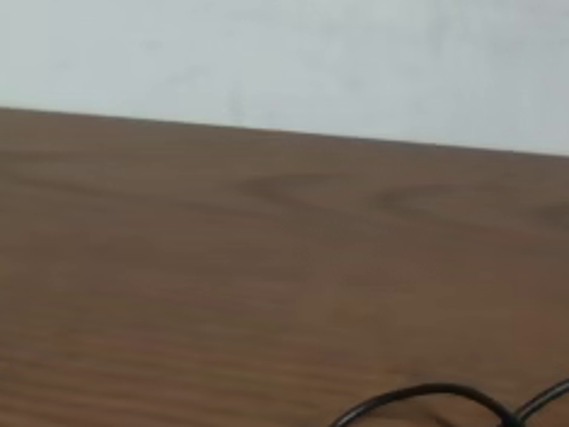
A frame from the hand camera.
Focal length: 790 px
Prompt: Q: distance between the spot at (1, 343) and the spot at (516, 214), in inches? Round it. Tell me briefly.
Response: Estimated: 13 inches.

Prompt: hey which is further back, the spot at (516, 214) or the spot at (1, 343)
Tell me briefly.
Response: The spot at (516, 214).

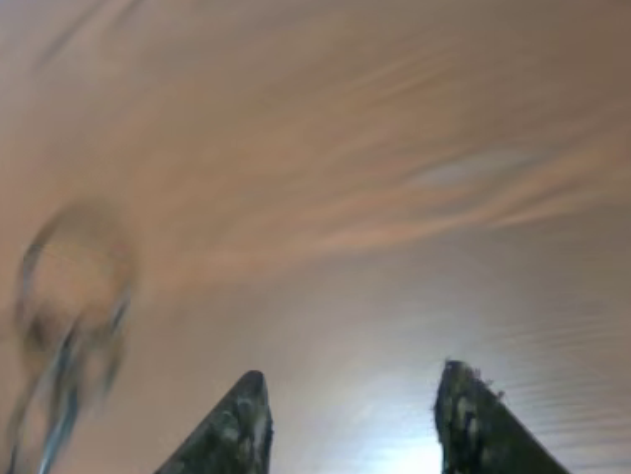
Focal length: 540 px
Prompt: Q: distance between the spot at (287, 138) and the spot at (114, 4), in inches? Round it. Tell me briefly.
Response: Estimated: 9 inches.

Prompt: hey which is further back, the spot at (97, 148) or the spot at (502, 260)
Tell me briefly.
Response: The spot at (97, 148).

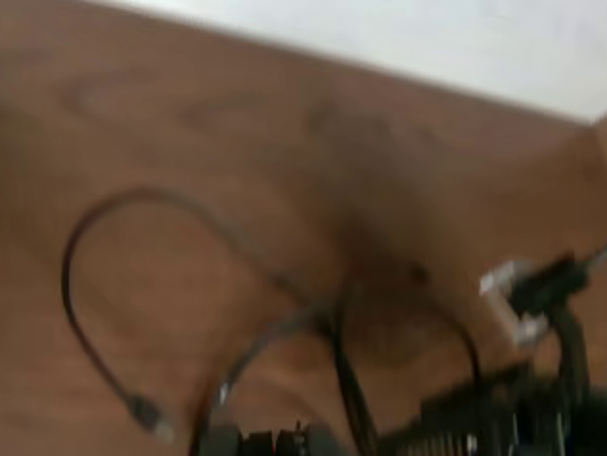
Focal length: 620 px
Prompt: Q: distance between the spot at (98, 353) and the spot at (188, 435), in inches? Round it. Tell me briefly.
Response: Estimated: 3 inches.

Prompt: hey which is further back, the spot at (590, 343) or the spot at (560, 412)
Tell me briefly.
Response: The spot at (590, 343).

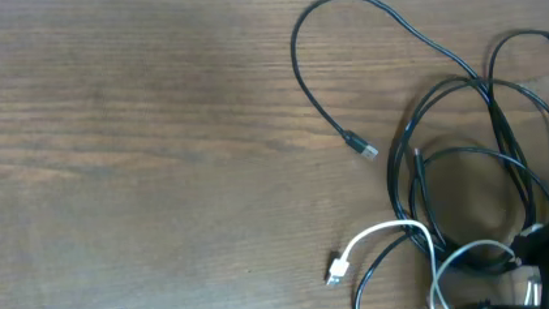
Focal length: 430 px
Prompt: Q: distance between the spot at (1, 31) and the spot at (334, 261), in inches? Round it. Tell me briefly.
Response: Estimated: 14 inches.

